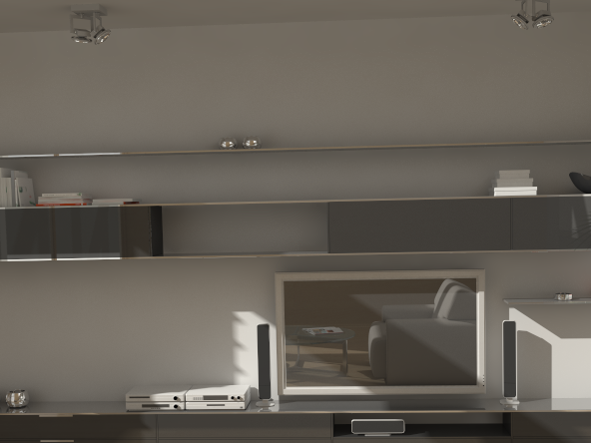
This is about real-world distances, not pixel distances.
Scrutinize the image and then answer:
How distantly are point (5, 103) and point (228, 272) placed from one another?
5.52 ft

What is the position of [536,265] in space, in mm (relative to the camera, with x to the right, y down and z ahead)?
(1413, 261, 5179)

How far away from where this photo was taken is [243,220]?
530 cm

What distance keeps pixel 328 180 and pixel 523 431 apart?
182 centimetres

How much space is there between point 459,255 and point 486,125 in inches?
30.5

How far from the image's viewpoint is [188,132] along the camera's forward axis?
5.31 metres

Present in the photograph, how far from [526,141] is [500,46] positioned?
1.85 ft

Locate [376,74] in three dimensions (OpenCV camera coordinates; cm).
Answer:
(47, -86, 522)

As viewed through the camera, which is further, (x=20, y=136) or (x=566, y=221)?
(x=20, y=136)

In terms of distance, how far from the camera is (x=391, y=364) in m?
5.16

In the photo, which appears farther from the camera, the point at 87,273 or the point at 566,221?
the point at 87,273

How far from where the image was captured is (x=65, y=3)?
4647 mm

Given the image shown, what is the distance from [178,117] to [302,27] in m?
0.90

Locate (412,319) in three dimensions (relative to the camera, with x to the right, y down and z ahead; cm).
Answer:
(69, 58, 515)

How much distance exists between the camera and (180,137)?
531 centimetres

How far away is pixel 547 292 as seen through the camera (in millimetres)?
5178

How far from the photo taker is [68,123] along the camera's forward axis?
5358 mm

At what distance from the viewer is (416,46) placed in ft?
17.1

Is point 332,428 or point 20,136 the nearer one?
point 332,428

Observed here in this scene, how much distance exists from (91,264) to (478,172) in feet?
7.80

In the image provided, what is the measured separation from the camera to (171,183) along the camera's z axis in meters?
5.32
